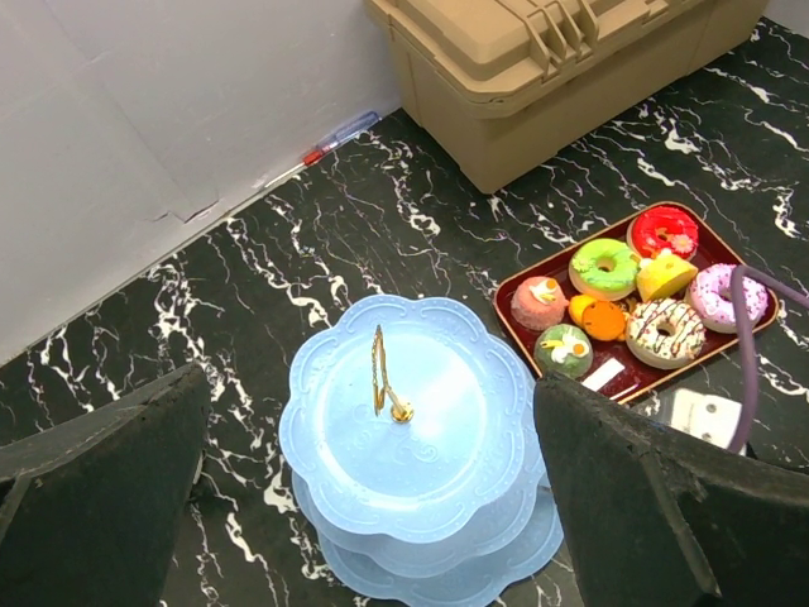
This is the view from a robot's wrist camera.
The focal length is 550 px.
(1) Sorting detections by x descending, would the green donut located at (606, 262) come after or before an object sitting exactly at the image centre?
Solution: Before
(2) Panning which way, left or right, would carry the yellow cake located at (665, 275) out of view before it ever reaches the centre?
Solution: Left
